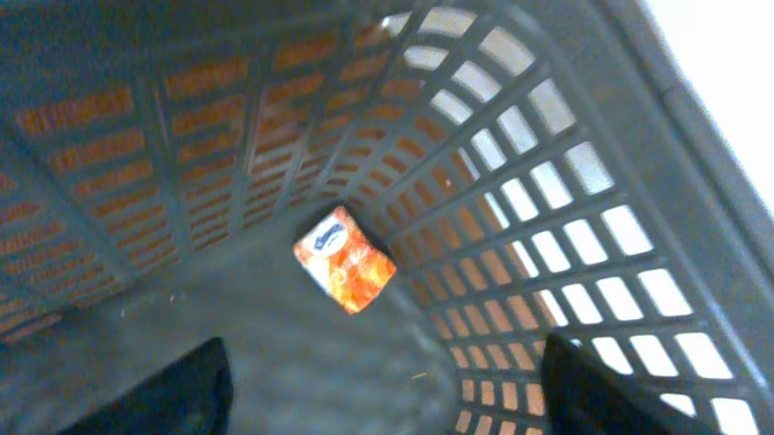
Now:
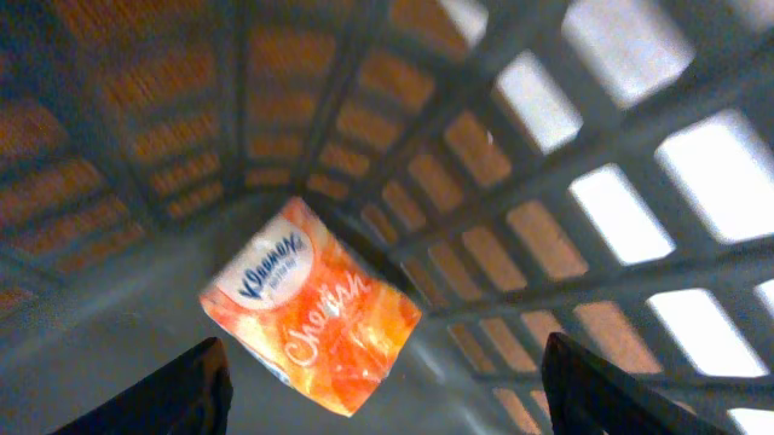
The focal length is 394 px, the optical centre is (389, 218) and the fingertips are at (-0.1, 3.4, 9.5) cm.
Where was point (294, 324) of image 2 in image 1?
[337, 264]
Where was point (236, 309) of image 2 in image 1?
[311, 254]
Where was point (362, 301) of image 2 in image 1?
[368, 258]
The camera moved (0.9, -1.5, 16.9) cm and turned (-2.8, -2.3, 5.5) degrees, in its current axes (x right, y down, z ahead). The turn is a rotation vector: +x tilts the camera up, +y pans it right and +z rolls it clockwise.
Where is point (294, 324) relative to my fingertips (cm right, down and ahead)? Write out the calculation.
Match in image 1: (337, 264)
Lens distortion: small
With the camera's turn undone = (337, 264) rotated by (2.8, 2.3, -5.5) degrees = (357, 248)
Parallax in y = 248 - 324 = -76 px
Pixels from centre = 248 - 218 = 30 px
Depth = (focal length * move down - pixels from centre * move ahead) / parallax = (394 * (-1.5) - 30 * 16.9) / (-76) = (-591 - 507) / (-76) = -1098 / (-76) = 14.4 cm
Right of the camera = (x - centre x) * depth / focal length = (294 - 389) * 14.4 / 394 = -3.5 cm
Down from the camera = (y - centre y) * depth / focal length = (324 - 218) * 14.4 / 394 = 3.9 cm
Offset = (right, down, depth) - fingertips = (-3.5, 3.9, 14.4) - (-0.1, 3.4, 9.5) = (-3.4, 0.5, 4.9) cm
Between the fingers? no
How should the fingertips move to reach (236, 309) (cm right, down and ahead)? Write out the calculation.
Match in image 1: (311, 254)
Lens distortion: small
With the camera's turn undone = (311, 254) rotated by (2.8, 2.3, -5.5) degrees = (330, 241)
Parallax in x = 330 - 236 = 94 px
Pixels from centre = 330 - 389 = -59 px
Depth = (focal length * move right - pixels from centre * move ahead) / parallax = (394 * 0.9 - (-59) * 16.9) / 94 = (354.6 - (-997.1)) / 94 = 1351.7 / 94 = 14.4 cm
Right of the camera = (x - centre x) * depth / focal length = (236 - 389) * 14.4 / 394 = -5.6 cm
Down from the camera = (y - centre y) * depth / focal length = (309 - 218) * 14.4 / 394 = 3.3 cm
Offset = (right, down, depth) - fingertips = (-5.6, 3.3, 14.4) - (-0.1, 3.4, 9.5) = (-5.5, -0.1, 4.9) cm
Between the fingers? no
